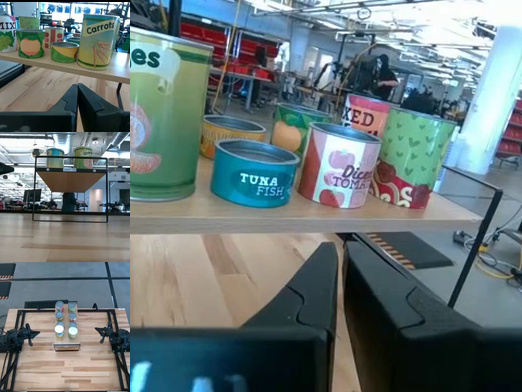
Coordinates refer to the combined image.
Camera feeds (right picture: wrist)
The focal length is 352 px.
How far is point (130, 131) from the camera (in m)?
0.221
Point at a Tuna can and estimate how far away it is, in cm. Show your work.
Position in the image: (253, 172)
Endpoints: (212, 167), (295, 179)
Span in the image = √((295 - 212)² + (179 - 167)²) = 84 px
Physical span ≈ 6.6 cm
Depth = focal length × physical span / span in the image = 352 × 6.6 / 84 = 27.7 cm
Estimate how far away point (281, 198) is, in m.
0.281
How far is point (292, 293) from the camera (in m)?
0.069
